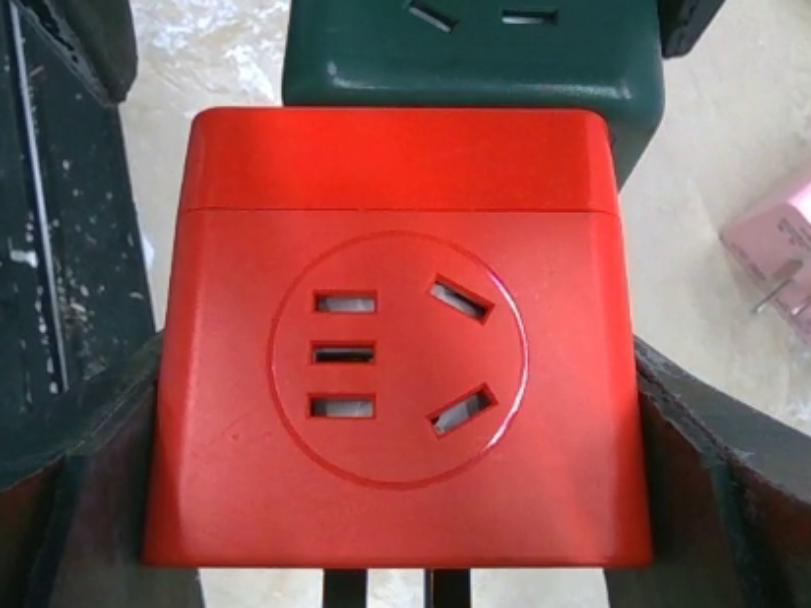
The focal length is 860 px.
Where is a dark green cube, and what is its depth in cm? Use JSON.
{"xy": [475, 2], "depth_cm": 12.8}
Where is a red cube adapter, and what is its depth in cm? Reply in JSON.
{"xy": [400, 431], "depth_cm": 10.3}
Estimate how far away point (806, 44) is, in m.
0.395
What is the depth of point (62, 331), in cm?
33.0
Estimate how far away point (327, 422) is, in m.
0.103
